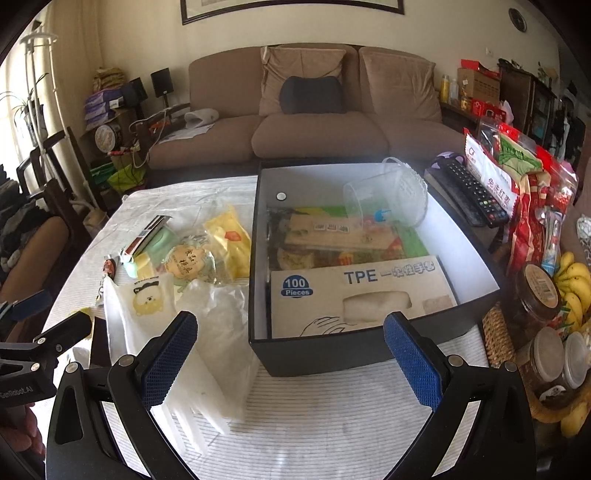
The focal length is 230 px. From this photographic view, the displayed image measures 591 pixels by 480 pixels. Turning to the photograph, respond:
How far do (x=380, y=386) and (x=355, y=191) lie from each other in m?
0.34

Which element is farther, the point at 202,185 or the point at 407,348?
the point at 202,185

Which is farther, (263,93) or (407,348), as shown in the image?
(263,93)

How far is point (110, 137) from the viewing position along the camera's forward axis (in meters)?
1.18

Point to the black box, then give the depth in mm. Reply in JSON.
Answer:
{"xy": [332, 355], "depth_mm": 190}

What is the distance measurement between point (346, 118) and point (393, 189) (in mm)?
889

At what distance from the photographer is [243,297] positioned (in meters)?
0.28

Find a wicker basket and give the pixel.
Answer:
[499,340]

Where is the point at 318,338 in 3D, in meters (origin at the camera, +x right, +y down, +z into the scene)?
(0.021, 0.070, 0.159)

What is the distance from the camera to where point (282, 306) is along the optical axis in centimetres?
27.8

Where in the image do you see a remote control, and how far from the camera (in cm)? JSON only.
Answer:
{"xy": [469, 188], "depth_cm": 29.0}

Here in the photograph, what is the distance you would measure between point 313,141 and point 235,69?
0.84 m

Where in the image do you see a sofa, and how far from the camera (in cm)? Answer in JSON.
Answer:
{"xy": [314, 122], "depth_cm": 99.9}

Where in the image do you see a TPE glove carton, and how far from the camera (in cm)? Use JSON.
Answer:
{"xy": [362, 295], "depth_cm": 28.4}

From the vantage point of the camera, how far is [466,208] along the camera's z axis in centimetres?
27.8

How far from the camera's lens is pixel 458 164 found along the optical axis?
339 mm

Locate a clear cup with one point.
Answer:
(388, 201)

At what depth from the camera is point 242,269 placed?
1.155ft

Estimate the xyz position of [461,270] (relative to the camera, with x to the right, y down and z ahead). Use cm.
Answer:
(24.4, 3.6, 25.7)

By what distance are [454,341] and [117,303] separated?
17.91 inches

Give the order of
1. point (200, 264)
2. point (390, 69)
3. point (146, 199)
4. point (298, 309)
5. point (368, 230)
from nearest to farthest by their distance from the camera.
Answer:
point (298, 309) → point (200, 264) → point (368, 230) → point (146, 199) → point (390, 69)

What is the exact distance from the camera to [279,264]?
0.36m

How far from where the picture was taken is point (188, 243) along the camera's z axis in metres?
0.35
